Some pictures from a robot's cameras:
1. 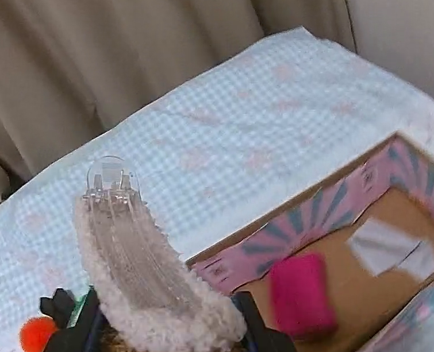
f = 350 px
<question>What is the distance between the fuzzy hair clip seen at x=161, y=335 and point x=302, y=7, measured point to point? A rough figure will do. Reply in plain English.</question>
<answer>A straight line from the fuzzy hair clip seen at x=161, y=335 to point x=302, y=7 would be 981 mm long.</answer>
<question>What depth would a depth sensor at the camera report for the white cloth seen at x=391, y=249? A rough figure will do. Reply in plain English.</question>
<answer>In this image, the depth of the white cloth seen at x=391, y=249 is roughly 393 mm.</answer>
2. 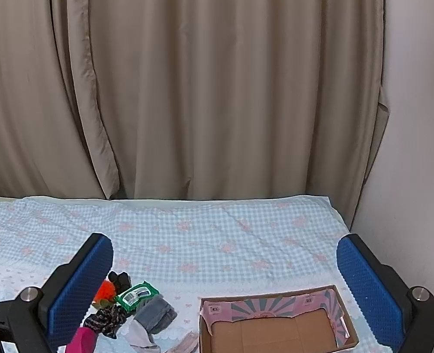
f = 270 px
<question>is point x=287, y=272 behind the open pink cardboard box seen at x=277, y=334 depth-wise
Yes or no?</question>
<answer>Yes</answer>
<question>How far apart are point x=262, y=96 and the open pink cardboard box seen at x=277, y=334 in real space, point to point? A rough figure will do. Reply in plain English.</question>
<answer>The segment joining point x=262, y=96 and the open pink cardboard box seen at x=277, y=334 has a length of 737 mm.</answer>
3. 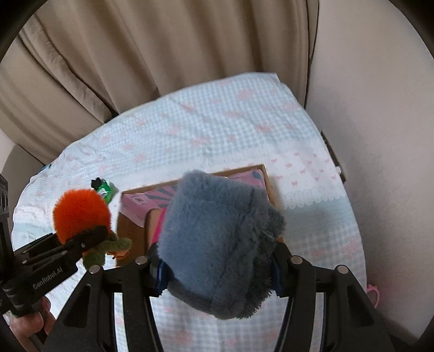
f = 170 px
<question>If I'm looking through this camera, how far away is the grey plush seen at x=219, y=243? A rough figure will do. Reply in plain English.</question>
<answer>The camera sees the grey plush seen at x=219, y=243 at a depth of 76 mm.</answer>
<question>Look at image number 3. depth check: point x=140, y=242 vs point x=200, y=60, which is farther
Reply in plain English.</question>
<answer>Between point x=140, y=242 and point x=200, y=60, the more distant from the lens is point x=200, y=60.</answer>
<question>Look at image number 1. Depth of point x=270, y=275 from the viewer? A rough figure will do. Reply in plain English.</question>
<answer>The distance from the camera to point x=270, y=275 comes out to 409 mm.</answer>
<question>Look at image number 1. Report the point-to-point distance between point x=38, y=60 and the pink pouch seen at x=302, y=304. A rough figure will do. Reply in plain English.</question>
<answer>The distance separating point x=38, y=60 and the pink pouch seen at x=302, y=304 is roughly 749 mm.</answer>
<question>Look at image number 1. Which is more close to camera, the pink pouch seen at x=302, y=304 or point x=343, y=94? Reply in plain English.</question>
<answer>Weighing the pink pouch seen at x=302, y=304 against point x=343, y=94 for camera distance, the nearer is the pink pouch seen at x=302, y=304.</answer>
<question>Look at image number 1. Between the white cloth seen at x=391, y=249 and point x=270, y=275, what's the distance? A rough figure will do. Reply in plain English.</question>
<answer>The distance separating the white cloth seen at x=391, y=249 and point x=270, y=275 is roughly 157 mm.</answer>
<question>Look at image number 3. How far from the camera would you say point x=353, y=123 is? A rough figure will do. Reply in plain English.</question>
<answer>Relative to the camera, point x=353, y=123 sits at a depth of 363 mm.</answer>
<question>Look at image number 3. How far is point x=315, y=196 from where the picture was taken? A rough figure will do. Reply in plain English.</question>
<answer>Point x=315, y=196 appears at a camera distance of 315 mm.</answer>
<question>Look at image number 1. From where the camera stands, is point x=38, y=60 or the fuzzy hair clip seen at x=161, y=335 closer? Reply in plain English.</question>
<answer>Comparing point x=38, y=60 and the fuzzy hair clip seen at x=161, y=335, the smaller distance from the camera belongs to the fuzzy hair clip seen at x=161, y=335.</answer>
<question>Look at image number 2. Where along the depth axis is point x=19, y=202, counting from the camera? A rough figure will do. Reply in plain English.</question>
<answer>The camera is separated from point x=19, y=202 by 971 mm.</answer>
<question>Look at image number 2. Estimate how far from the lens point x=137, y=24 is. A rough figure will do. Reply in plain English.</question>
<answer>The depth at point x=137, y=24 is 803 mm.</answer>
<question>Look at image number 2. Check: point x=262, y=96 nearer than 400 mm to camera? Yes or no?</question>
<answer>No</answer>
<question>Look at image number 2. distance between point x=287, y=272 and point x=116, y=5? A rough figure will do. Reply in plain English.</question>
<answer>Straight-line distance, point x=287, y=272 to point x=116, y=5: 1064 mm.</answer>
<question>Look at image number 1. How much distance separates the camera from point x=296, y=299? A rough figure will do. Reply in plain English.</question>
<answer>Point x=296, y=299 lies at roughly 369 mm from the camera.</answer>
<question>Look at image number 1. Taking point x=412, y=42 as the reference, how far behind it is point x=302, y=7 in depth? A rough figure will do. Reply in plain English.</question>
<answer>Relative to point x=412, y=42, point x=302, y=7 is further back by 194 mm.</answer>
